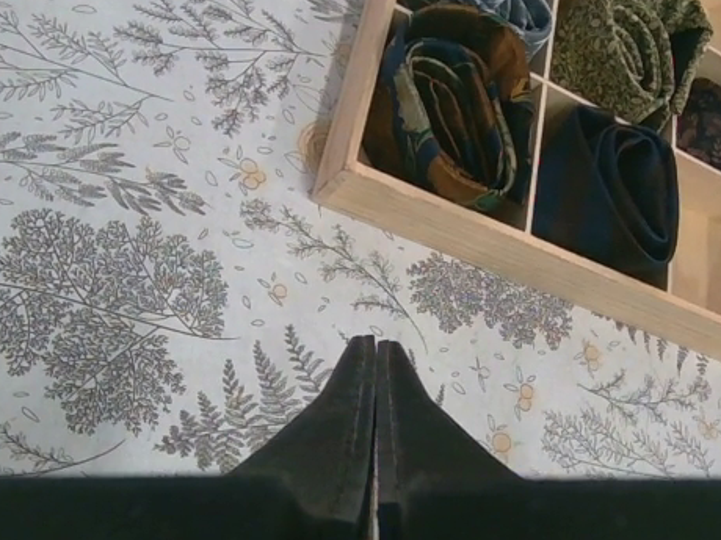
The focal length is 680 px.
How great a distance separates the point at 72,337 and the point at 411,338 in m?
0.176

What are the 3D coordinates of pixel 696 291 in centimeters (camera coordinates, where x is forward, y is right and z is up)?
(48.4, 24.8, -1.6)

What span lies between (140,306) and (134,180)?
65 mm

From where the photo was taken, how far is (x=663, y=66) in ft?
1.461

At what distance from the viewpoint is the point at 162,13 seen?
0.378m

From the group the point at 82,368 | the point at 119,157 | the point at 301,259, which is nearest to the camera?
the point at 82,368

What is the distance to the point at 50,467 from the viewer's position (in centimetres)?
29.7

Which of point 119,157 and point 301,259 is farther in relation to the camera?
point 301,259

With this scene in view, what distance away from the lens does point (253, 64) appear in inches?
15.44

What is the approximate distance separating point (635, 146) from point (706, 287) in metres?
0.151

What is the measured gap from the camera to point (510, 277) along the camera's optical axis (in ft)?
1.380

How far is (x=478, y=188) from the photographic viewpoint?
342 millimetres

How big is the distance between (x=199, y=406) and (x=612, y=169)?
0.860ft

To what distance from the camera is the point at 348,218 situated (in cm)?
38.9

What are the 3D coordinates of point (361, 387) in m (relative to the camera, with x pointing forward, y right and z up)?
(0.115, 0.000, -0.020)

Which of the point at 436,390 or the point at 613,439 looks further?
the point at 613,439

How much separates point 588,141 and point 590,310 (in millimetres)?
111

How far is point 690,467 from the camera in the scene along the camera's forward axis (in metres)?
0.441

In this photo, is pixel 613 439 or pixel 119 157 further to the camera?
pixel 613 439

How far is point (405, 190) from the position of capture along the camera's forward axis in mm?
350

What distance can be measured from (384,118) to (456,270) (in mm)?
103

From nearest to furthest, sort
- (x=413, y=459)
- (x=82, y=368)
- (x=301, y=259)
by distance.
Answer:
(x=413, y=459)
(x=82, y=368)
(x=301, y=259)

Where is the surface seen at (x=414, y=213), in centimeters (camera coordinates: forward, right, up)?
(36.8, 3.0, 3.1)
